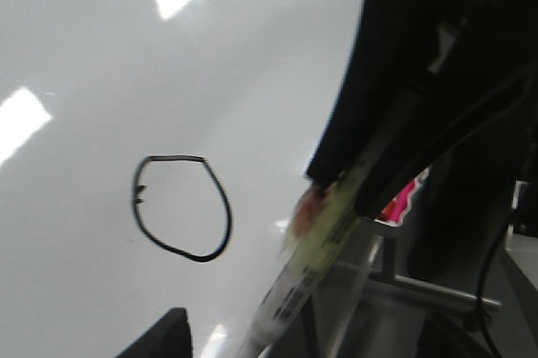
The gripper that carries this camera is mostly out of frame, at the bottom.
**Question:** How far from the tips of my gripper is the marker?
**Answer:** approx. 64 mm

